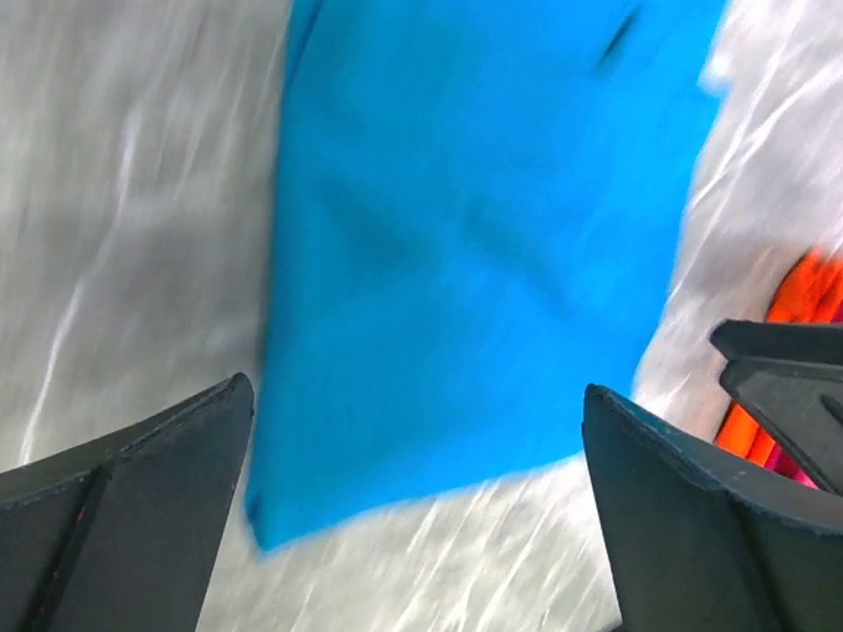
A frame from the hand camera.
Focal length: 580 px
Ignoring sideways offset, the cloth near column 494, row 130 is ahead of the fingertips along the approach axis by 107 mm.
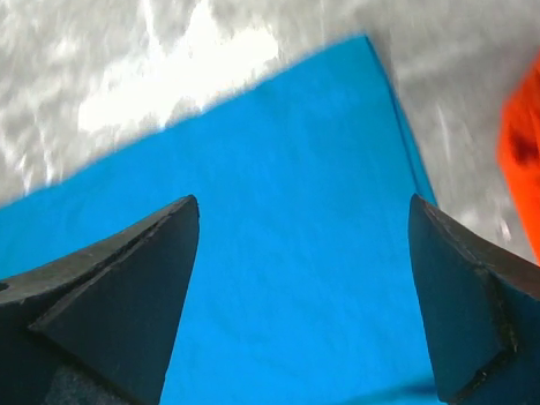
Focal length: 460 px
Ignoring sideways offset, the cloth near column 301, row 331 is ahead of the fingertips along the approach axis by 8 mm.
